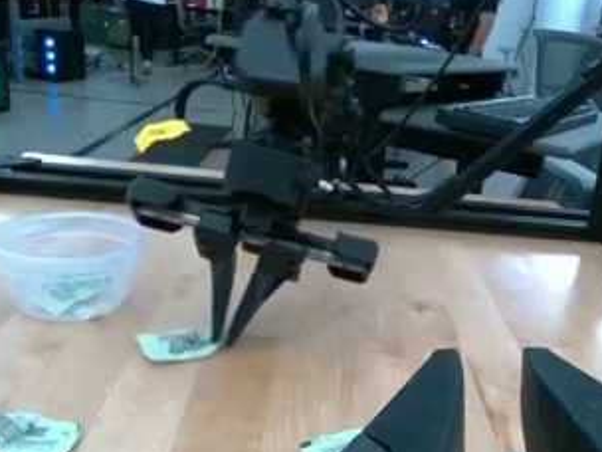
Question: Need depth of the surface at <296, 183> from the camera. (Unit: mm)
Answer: 442 millimetres.

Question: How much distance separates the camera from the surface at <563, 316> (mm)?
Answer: 555 millimetres.

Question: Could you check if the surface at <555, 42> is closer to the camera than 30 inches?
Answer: No.

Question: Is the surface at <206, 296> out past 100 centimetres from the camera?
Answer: No.

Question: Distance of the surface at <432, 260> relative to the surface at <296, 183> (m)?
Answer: 0.276 metres.

